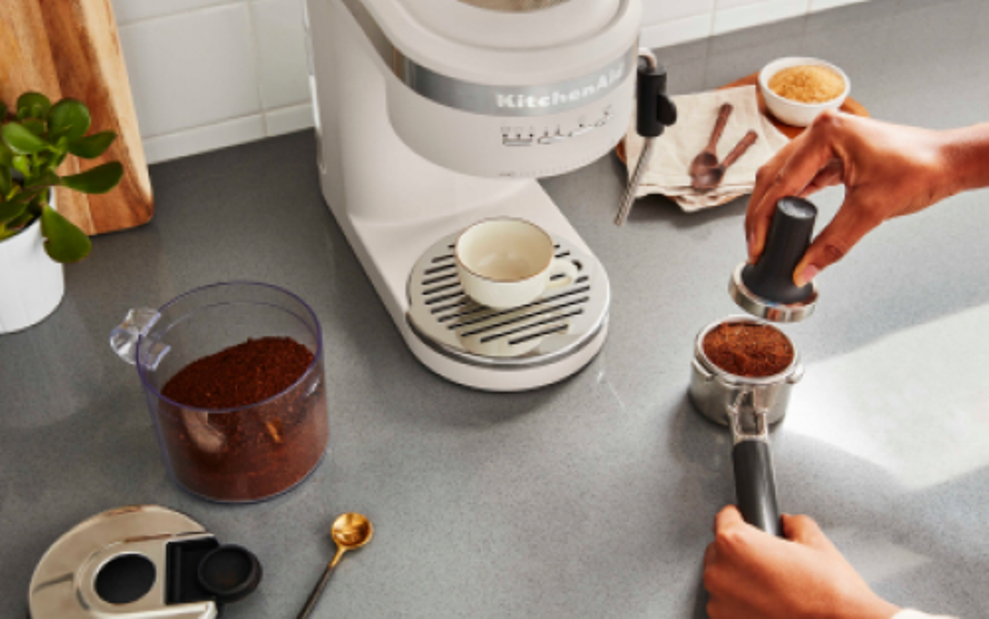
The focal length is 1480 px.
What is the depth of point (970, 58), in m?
1.41
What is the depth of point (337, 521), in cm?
98.4
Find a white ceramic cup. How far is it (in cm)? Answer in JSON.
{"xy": [509, 264], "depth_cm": 108.4}
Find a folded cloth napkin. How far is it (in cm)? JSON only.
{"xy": [697, 139], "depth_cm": 125.8}
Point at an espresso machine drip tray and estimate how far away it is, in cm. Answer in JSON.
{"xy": [513, 325], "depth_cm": 106.7}
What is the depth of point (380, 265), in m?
1.12
